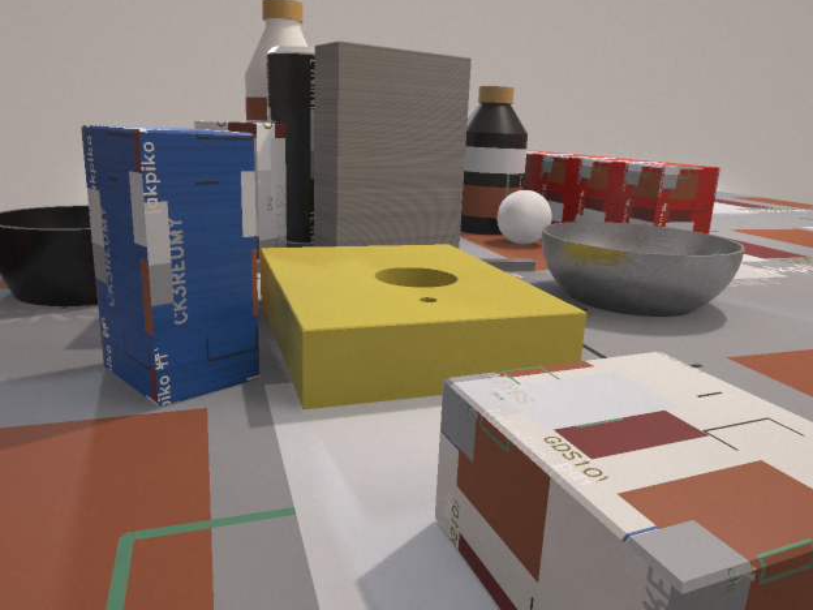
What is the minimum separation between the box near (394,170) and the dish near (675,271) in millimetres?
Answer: Approx. 90 mm
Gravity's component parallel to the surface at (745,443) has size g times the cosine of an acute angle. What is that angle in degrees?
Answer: Approx. 90 deg
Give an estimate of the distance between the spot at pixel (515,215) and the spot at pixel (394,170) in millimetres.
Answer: Approx. 115 mm
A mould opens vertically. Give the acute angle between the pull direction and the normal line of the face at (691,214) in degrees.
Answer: Approx. 90 deg
